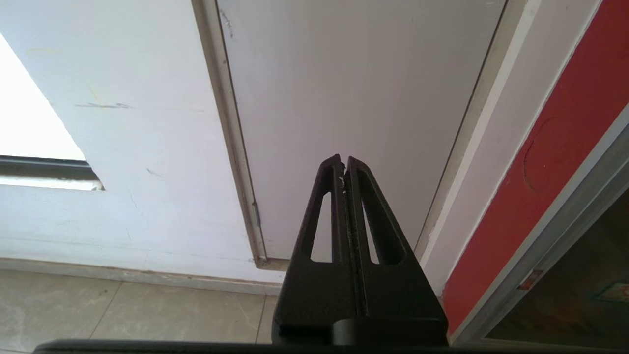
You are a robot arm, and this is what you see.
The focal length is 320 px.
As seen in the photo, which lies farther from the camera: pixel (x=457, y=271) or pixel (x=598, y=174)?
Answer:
pixel (x=457, y=271)
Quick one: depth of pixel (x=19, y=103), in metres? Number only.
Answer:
0.890
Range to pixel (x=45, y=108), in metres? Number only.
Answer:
0.888
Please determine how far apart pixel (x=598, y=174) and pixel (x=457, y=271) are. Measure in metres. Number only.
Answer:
0.577
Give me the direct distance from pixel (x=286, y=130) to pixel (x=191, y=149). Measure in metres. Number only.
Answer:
0.253
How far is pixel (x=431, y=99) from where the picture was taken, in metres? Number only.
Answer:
0.709
